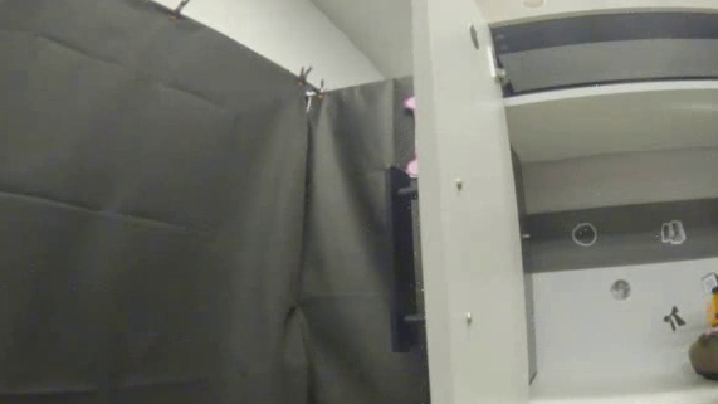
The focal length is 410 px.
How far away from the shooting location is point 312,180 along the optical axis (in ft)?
4.312

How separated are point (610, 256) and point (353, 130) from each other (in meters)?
0.923

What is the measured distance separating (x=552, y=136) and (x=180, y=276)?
2.805ft

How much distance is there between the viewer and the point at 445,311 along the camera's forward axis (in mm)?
211

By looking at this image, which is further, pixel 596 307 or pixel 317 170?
pixel 317 170

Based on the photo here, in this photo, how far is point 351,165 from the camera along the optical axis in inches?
49.98

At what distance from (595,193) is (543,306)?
0.845 feet

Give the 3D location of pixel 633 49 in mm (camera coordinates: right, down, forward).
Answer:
(475, -348, 570)

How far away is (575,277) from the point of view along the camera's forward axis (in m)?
0.621

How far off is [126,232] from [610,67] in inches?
42.50

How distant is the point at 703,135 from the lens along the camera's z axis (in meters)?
0.511

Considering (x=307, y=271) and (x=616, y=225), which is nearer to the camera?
(x=616, y=225)

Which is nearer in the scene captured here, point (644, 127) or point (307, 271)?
point (644, 127)

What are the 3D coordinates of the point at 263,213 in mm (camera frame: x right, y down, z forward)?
(-282, 31, 1165)

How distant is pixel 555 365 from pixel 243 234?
85.4 centimetres

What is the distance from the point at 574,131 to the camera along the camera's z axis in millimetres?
590

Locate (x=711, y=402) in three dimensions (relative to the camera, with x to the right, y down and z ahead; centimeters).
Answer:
(37.7, 23.5, 25.7)

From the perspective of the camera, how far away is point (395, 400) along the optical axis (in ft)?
3.238

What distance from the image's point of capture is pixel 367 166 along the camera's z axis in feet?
4.074

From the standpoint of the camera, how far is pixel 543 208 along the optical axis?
68.8 cm

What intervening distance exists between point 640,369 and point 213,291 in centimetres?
95.6
